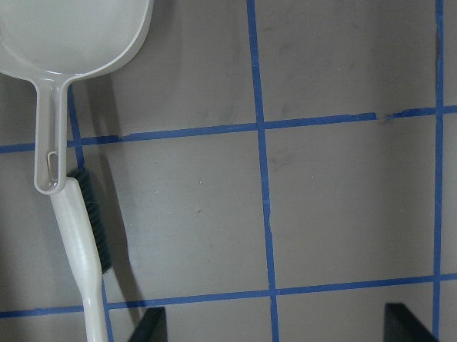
how much sideways and how much vertical for the gripper to target the dustpan handle at pixel (50, 155)
(A) 238 millimeters to the right / 66 millimeters up (B) 238 millimeters to the left / 66 millimeters down (C) 238 millimeters to the left / 66 millimeters up (D) 238 millimeters to the right / 66 millimeters down
C
How far away does the dustpan handle at pixel (50, 155) sit from the point where this was shot?
(A) 696 millimeters (B) 404 millimeters
B
